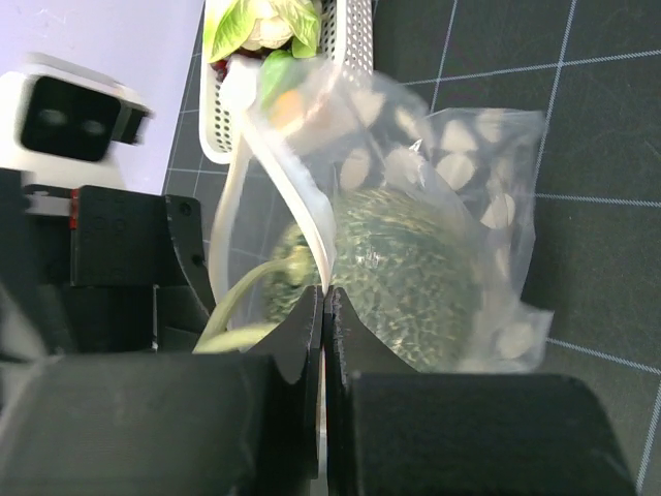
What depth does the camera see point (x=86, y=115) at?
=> About 20.2 cm
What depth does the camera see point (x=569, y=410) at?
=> About 3.2 cm
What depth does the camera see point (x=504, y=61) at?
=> About 35.4 cm
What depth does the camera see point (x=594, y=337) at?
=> About 28.3 cm
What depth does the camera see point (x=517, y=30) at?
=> About 34.9 cm
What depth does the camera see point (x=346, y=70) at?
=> About 37.8 cm
